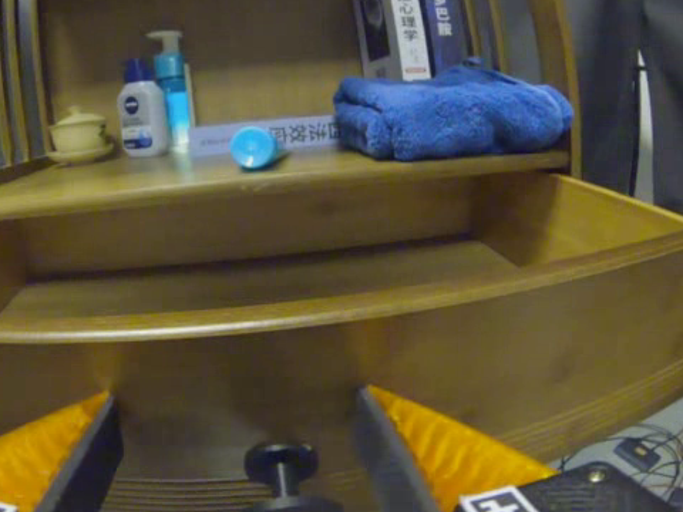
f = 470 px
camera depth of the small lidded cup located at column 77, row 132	466 millimeters
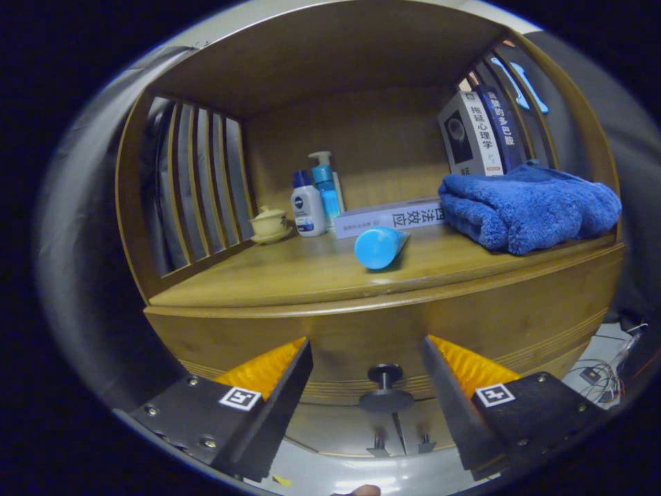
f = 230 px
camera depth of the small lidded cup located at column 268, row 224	451 millimeters
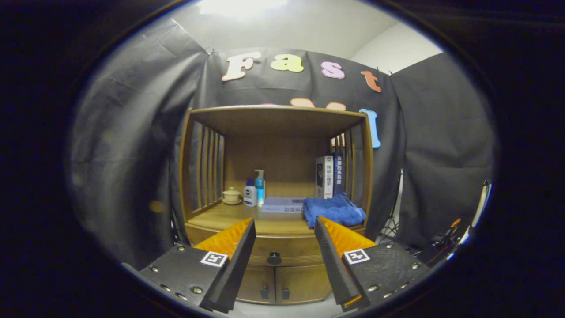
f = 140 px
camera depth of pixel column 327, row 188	527 millimeters
